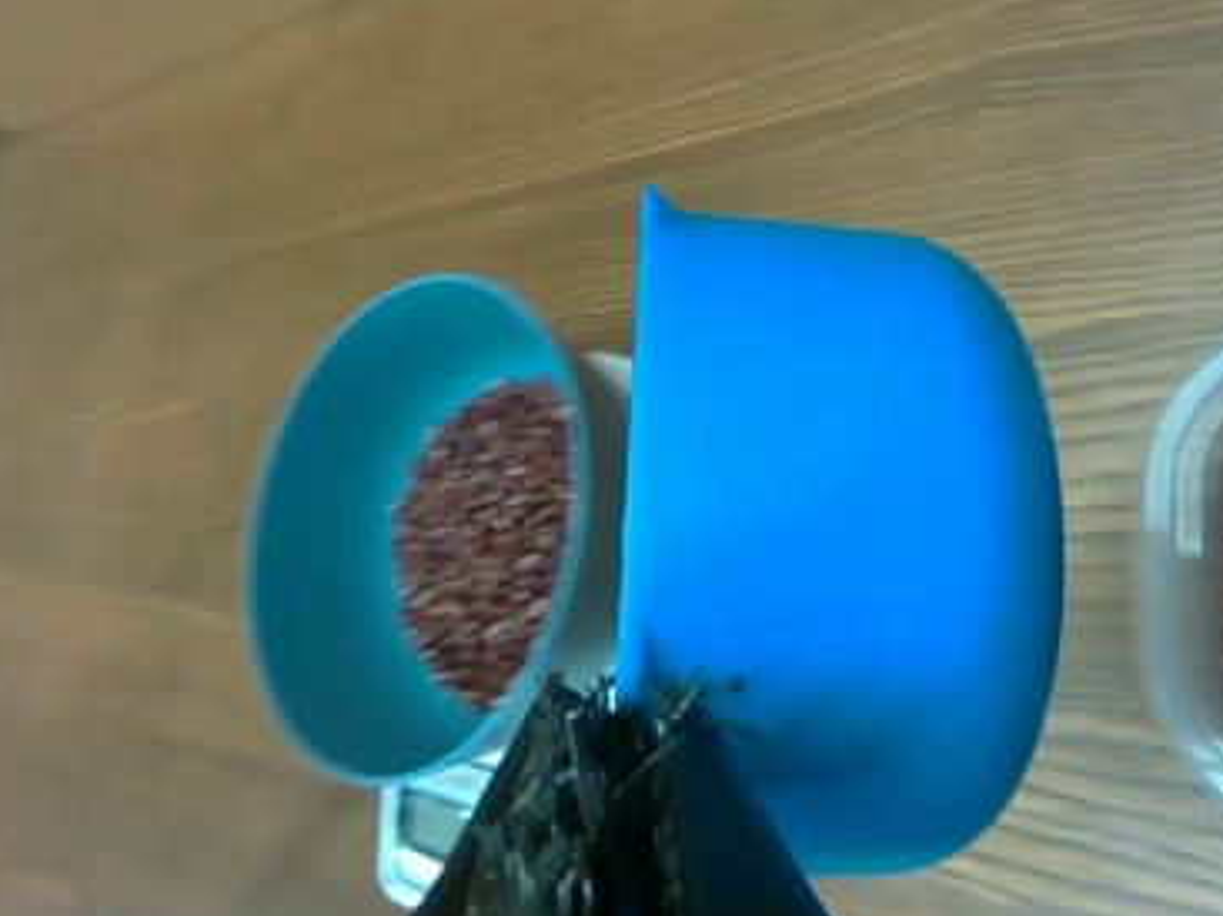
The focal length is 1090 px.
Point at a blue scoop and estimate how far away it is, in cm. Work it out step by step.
Location: (840, 529)
Opposite edges: (627, 527), (1061, 551)
Size in the image = sqrt((1061 - 627)^2 + (551 - 527)^2) = 435 px
True size ≈ 4.5 cm
Depth = focal length * true size / size in the image = 1090 * 4.5 / 435 = 11.3 cm
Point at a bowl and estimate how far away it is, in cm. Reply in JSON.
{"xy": [446, 335], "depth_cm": 40.6}
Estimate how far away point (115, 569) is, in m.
0.663
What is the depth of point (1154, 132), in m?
0.342
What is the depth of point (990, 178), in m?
0.372
